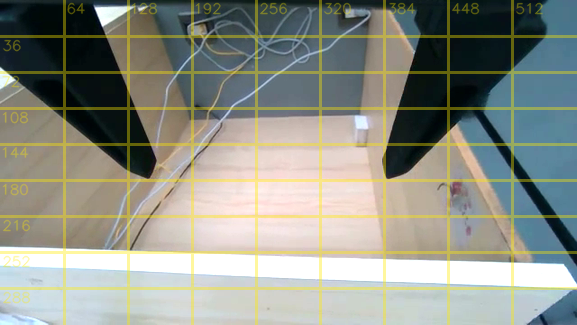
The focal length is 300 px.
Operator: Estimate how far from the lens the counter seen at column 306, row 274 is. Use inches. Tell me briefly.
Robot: Roughly 9 inches.
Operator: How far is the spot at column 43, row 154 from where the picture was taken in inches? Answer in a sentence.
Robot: It's 26 inches away.
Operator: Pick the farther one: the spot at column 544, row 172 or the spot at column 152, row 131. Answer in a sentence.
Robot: The spot at column 544, row 172 sits farther back.
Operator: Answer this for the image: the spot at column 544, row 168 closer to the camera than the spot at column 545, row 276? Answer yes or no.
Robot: no
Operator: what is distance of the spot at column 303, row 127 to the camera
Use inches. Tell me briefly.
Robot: Roughly 48 inches from the viewpoint.
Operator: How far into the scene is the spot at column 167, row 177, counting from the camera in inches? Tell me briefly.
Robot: Roughly 42 inches.
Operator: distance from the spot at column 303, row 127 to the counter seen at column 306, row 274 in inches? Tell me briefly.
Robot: Just about 40 inches.
